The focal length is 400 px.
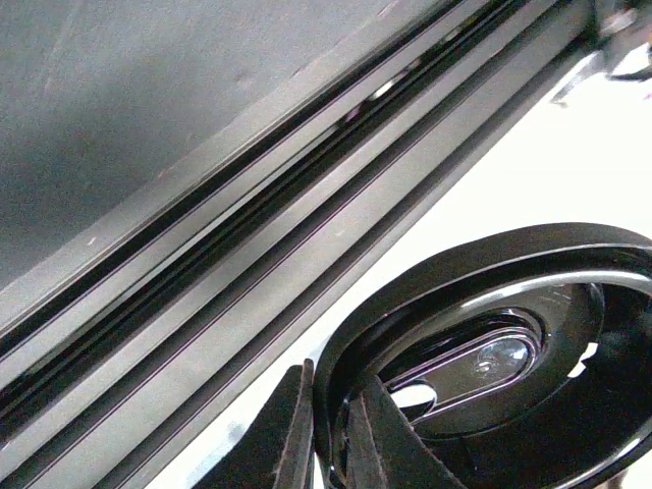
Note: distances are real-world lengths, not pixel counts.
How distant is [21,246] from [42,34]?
0.061m

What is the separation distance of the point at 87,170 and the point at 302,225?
83 millimetres

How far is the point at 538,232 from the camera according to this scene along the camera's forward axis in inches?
3.15

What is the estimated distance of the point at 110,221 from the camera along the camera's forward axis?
13.3 cm

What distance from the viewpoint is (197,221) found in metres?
0.153

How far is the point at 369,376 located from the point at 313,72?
4.95 inches

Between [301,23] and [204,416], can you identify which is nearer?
[301,23]

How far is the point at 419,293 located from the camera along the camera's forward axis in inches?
3.01

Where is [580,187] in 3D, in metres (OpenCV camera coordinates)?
(0.201, -0.048, 0.316)

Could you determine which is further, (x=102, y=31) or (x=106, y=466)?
(x=106, y=466)

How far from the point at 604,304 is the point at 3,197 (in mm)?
168

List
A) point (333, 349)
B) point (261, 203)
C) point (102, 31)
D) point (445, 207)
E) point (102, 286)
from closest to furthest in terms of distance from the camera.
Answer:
1. point (333, 349)
2. point (102, 31)
3. point (102, 286)
4. point (261, 203)
5. point (445, 207)

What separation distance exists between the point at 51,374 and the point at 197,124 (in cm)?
10.2

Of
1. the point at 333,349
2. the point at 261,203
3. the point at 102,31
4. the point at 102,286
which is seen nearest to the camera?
the point at 333,349

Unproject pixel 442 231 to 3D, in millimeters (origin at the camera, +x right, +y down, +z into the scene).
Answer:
(66, -9, 230)

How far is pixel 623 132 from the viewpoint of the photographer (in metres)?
0.331

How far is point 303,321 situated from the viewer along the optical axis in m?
0.189

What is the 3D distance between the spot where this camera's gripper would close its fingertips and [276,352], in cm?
9.4

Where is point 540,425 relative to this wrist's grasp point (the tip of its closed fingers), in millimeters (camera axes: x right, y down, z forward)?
(64, 21, 25)

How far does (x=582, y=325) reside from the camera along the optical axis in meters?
0.108

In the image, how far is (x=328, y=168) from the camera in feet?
0.573

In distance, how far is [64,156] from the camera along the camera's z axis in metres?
0.119

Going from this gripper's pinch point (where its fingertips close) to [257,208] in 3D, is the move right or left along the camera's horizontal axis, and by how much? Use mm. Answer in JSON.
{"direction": "left", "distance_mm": 30}

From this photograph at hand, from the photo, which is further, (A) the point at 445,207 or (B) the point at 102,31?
(A) the point at 445,207

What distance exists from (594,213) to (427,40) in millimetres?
249

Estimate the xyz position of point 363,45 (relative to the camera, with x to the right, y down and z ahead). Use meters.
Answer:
(0.015, -0.087, 0.171)

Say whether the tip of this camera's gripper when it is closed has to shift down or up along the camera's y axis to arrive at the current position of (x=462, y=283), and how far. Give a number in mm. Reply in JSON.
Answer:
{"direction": "up", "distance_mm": 26}
